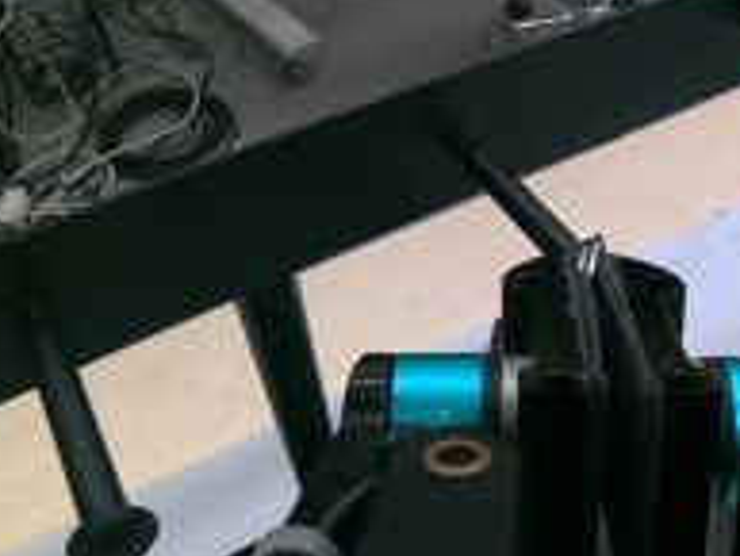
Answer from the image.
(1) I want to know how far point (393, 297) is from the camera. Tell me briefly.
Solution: Its depth is about 37.4 centimeters.
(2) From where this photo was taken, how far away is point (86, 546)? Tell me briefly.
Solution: 8.8 centimeters, roughly.
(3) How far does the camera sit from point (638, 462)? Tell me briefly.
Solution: It's roughly 7.8 centimeters from the lens.
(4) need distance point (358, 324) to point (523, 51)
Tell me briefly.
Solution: The distance is about 24.5 centimeters.
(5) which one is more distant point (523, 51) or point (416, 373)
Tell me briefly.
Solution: Point (523, 51) is further.
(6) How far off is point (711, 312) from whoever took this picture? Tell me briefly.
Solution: It's 32.2 centimeters away.
